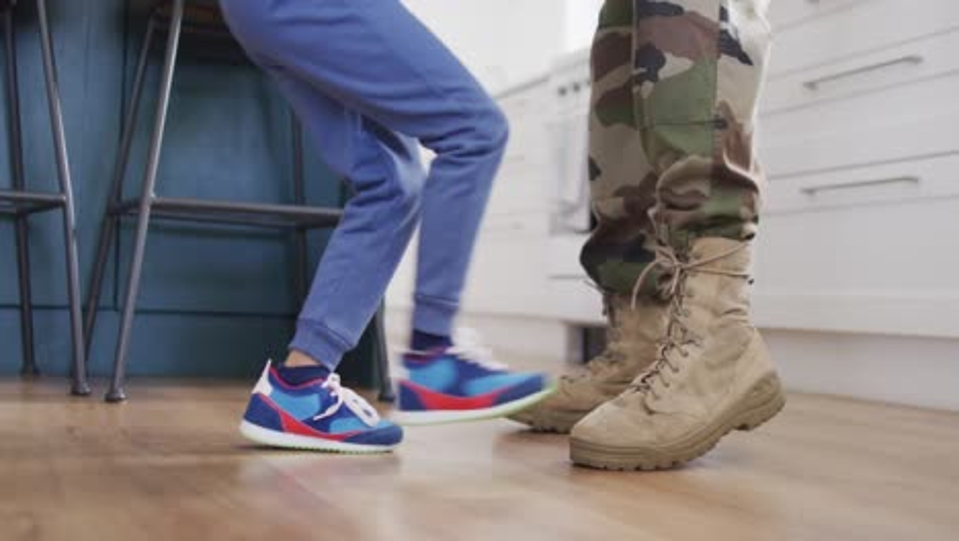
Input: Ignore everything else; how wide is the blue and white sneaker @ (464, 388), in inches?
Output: ~3.5 inches
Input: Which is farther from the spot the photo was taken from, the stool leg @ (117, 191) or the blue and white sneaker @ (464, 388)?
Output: the stool leg
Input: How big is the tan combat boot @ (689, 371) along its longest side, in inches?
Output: ~12.2 inches
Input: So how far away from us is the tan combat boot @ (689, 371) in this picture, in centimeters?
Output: ~209.6 centimeters
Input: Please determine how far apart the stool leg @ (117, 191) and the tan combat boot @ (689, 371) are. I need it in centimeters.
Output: ~143.6 centimeters
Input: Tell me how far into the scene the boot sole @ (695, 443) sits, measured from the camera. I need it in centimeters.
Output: ~206.4 centimeters
